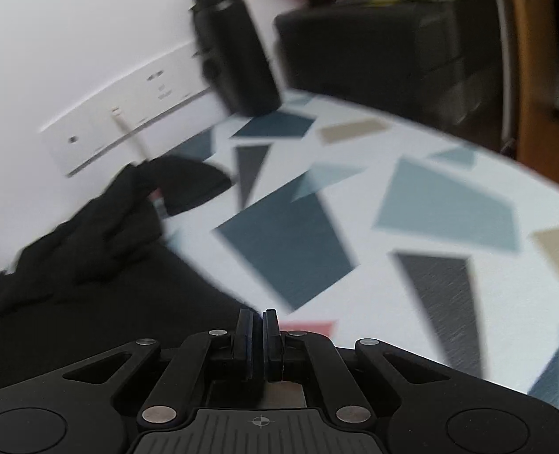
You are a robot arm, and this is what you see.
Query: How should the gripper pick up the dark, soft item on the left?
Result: Pinch a raised fold and lift gently
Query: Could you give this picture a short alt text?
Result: Gripper over dark fabric on a geometric-patterned surface
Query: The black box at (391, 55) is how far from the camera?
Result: 0.351 m
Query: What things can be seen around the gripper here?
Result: There is a dark cloth, a black cylindrical object, a black boxy object, a white panel on the wall and a surface with a geometric pattern.
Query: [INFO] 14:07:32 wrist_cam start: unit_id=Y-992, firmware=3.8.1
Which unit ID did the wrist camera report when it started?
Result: Y-992
